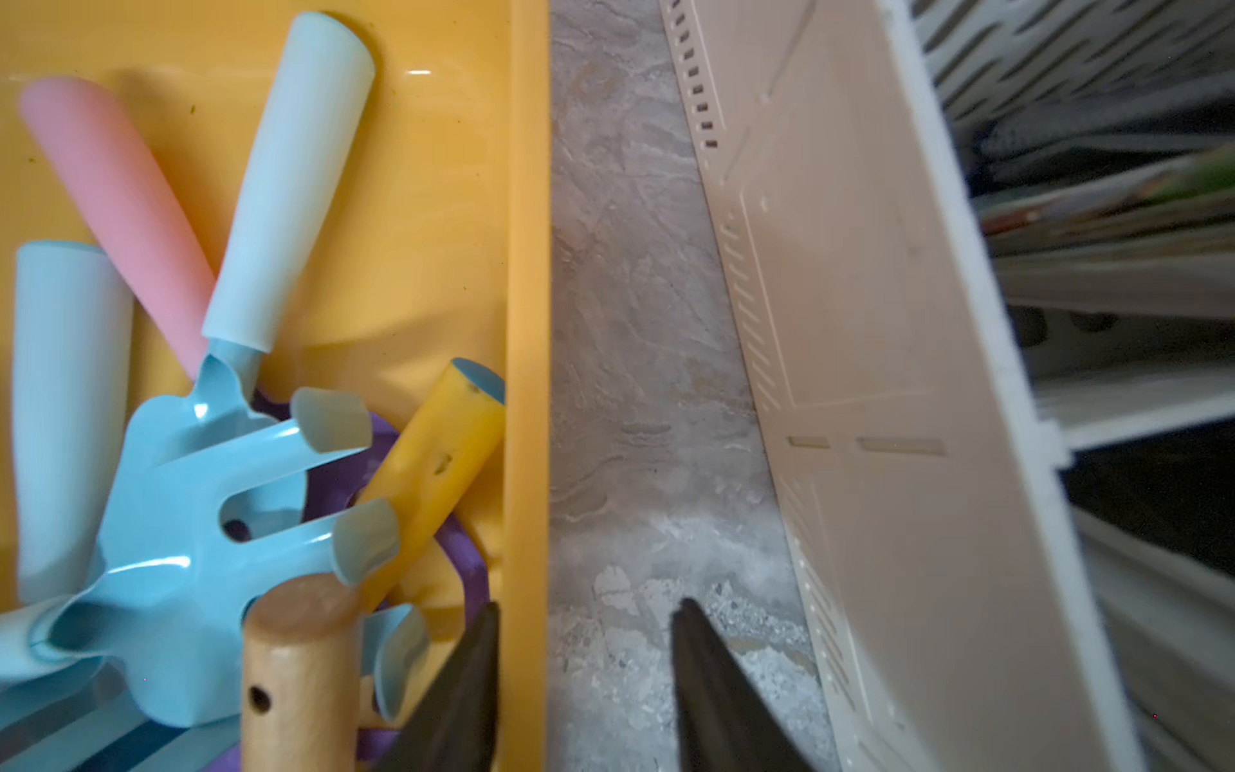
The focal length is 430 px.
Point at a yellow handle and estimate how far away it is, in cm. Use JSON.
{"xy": [444, 448], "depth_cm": 11.7}
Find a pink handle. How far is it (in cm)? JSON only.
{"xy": [87, 137], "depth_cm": 12.3}
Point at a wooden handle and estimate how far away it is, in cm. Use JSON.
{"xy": [302, 623], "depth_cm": 9.0}
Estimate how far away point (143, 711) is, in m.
0.11
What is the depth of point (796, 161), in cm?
10.1
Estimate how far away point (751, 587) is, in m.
0.14
